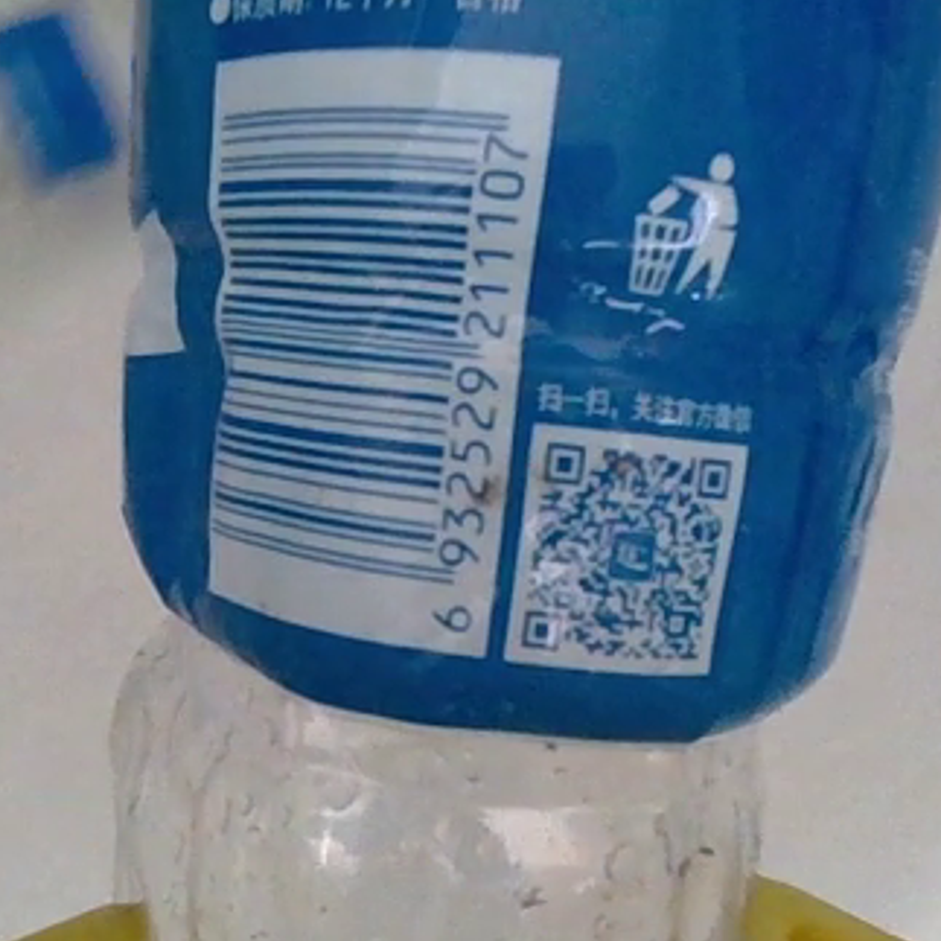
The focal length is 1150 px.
### 0.032 m: is the blue cap wider than that? True or false?
false

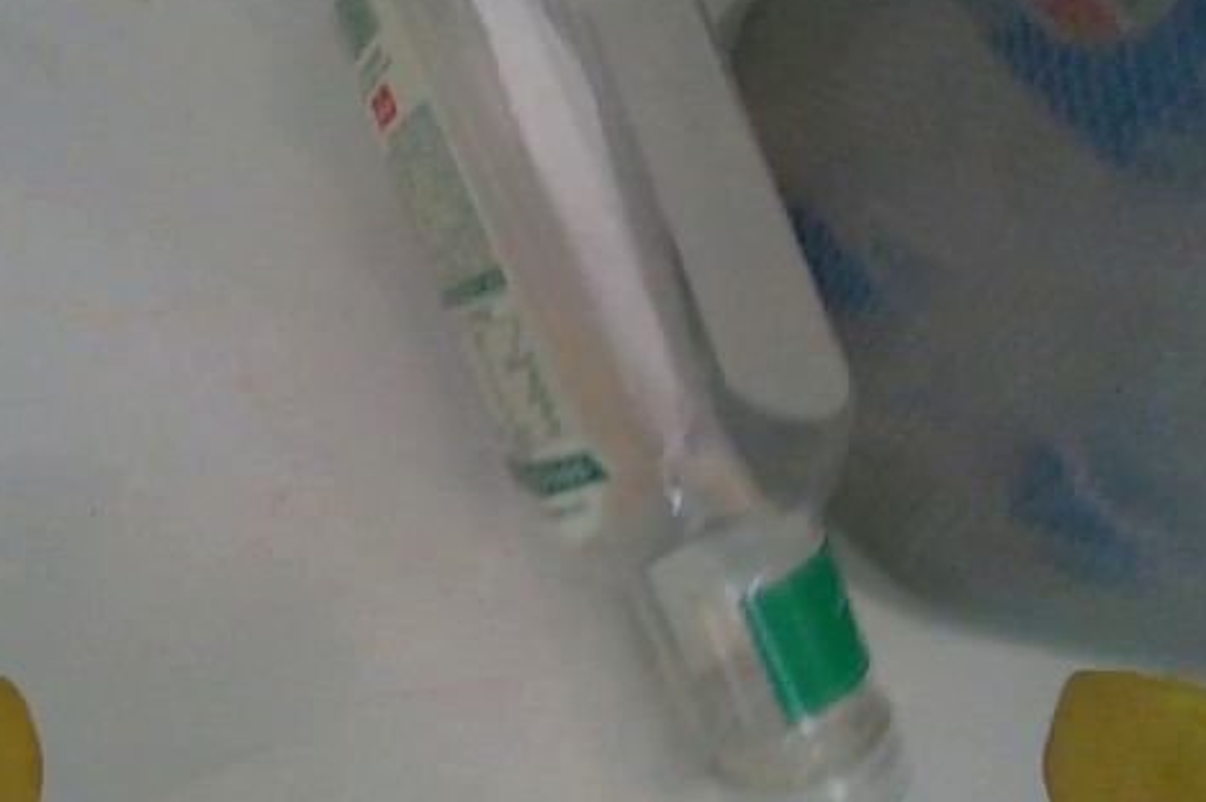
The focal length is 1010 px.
### 0.04 m: is the green label at (808, 641) wider than that? True or false?
false

